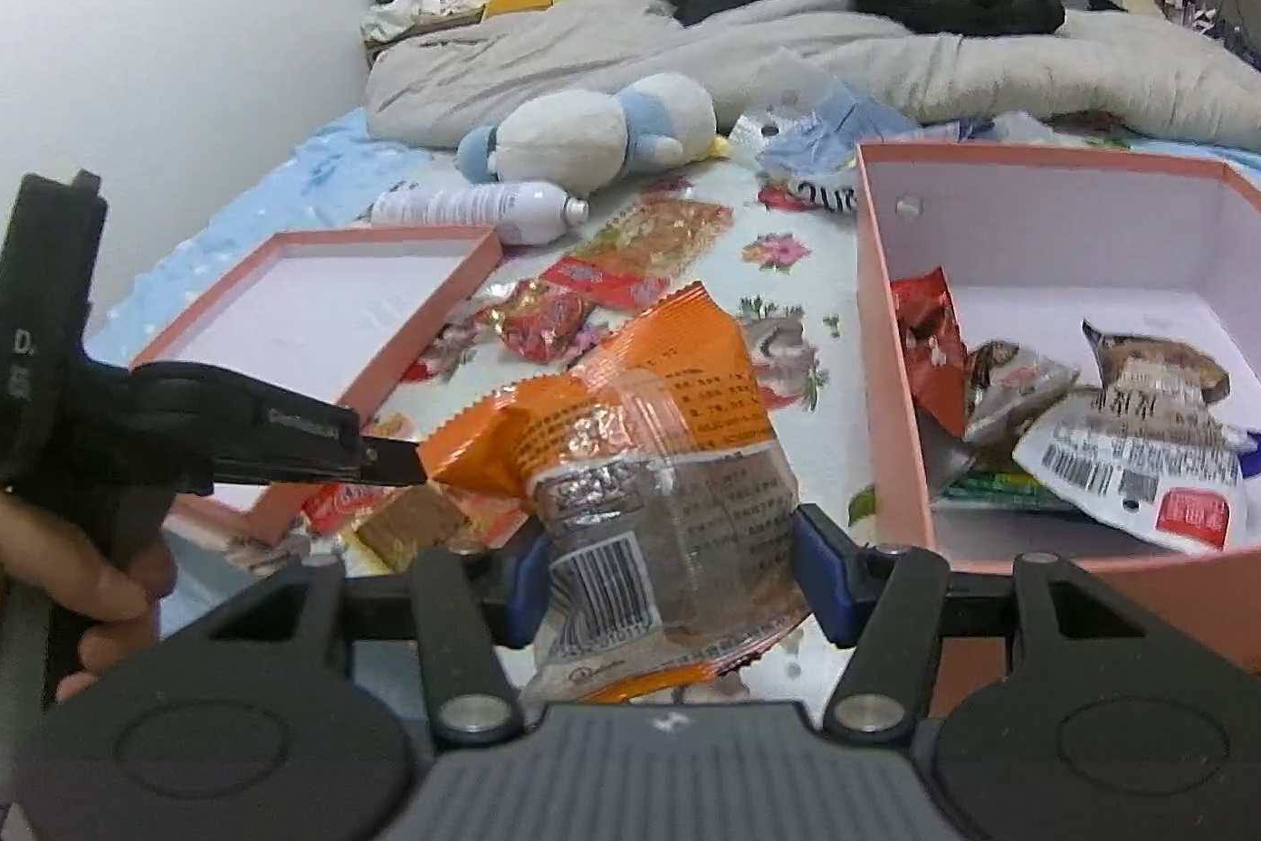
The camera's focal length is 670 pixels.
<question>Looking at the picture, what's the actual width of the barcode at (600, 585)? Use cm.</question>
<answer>1.7</answer>
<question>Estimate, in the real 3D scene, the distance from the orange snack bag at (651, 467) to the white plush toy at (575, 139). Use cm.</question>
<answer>52.1</answer>
